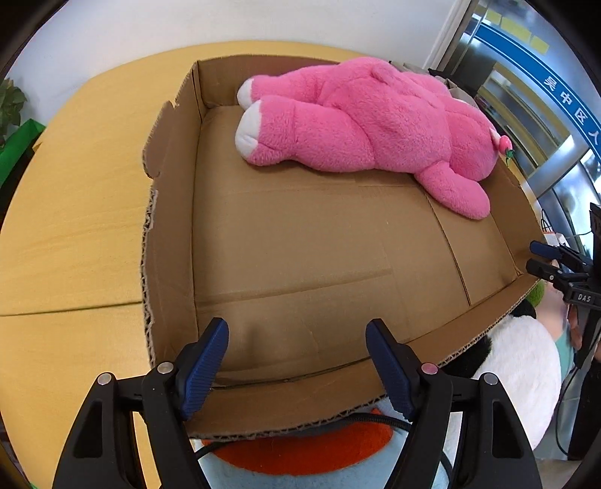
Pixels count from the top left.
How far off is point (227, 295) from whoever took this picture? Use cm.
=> roughly 17.0 cm
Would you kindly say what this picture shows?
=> It shows a gripper's view of a pink plush toy lying in an open cardboard box, with other soft toys around it.
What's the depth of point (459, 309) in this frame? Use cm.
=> roughly 20.0 cm
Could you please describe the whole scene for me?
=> A pink plush toy with white-soled feet lies face down in an open cardboard box, with the two jaws of a gripper in the foreground. More plush toys are partly visible below and beside the box, next to a light yellowish wooden surface. Another black gripper can be seen at the right edge, in front of a glass area with a blue sign bearing Chinese characters.
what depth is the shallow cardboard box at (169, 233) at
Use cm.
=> roughly 13.7 cm
